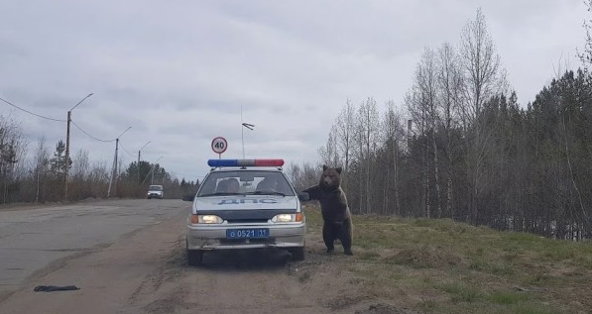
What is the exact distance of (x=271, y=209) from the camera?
1077cm

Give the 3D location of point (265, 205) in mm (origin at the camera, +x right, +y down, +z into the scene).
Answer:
(-508, 802, 10901)

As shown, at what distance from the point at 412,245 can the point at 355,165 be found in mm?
38451

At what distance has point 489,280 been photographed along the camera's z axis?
9.30m

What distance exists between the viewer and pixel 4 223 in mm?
22535

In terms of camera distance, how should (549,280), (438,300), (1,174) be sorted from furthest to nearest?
1. (1,174)
2. (549,280)
3. (438,300)

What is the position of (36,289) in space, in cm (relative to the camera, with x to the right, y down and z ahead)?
(-354, 181, 894)

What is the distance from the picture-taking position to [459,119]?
37924mm

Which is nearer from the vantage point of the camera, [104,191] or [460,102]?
[460,102]

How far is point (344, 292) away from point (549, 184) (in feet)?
81.7

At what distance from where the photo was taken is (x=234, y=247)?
10564mm

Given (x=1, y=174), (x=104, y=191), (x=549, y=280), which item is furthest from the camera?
(x=104, y=191)

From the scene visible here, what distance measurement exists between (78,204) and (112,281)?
40286mm

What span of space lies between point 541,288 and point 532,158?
27.9 metres

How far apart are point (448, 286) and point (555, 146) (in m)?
25.9

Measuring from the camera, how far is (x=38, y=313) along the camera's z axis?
7450mm

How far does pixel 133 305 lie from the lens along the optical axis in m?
7.96

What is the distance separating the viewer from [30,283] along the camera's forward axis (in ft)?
31.3

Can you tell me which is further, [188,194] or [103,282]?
[188,194]

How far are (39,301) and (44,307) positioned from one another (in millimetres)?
411

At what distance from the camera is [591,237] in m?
27.1

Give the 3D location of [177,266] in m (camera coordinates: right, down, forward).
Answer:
(-2.03, 1.88, 11.26)

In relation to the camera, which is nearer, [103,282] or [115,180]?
[103,282]
